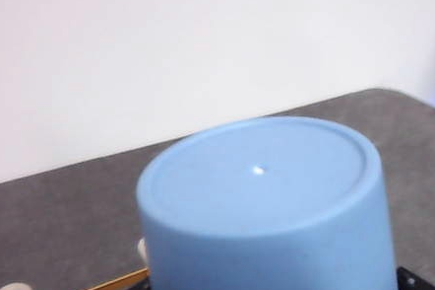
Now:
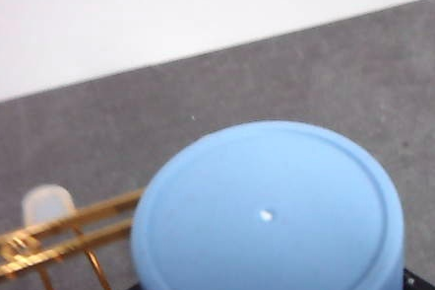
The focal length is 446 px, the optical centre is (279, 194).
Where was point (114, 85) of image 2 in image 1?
[67, 176]
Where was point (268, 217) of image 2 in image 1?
moved
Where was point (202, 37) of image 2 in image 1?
[150, 132]
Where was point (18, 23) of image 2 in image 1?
out of view
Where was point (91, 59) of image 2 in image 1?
[45, 154]
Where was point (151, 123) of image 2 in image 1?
[101, 212]
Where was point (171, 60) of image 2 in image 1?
[122, 152]
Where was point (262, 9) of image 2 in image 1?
[205, 106]
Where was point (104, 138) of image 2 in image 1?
[57, 228]
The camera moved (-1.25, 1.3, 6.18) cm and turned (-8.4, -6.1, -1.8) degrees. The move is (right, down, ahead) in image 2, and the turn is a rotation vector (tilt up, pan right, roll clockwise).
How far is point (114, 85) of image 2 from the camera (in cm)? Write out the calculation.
Match in image 1: (67, 176)
Lens distortion: small
Without the rotation = (67, 176) rotated by (8.4, 6.1, 1.8) degrees = (121, 106)
Shift in y = 106 - 85 = 21 px
Pixels from centre = 106 - 194 = -88 px
Depth = (focal length * move down - pixels from centre * move ahead) / shift = (446 * 1.3 - (-88) * 6.18) / 21 = (579.8 - (-543.84)) / 21 = 1123.64 / 21 = 53.5 cm
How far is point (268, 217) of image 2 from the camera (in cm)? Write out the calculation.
Match in image 1: it moved, so can't triangulate
Depth by eye: about 9.2 cm
